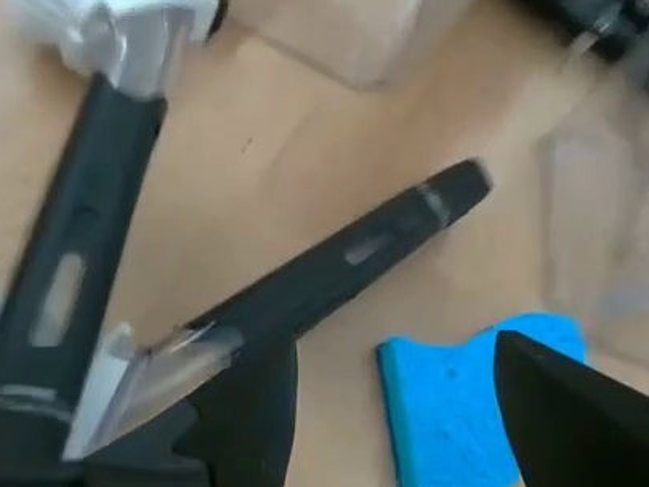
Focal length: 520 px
side offset from the fingertips to the loose sponge (mm; use signs: + is right):
+45
the loose sponge vertical displacement from end effector boresight, wrist camera (mm; positive means up):
-85
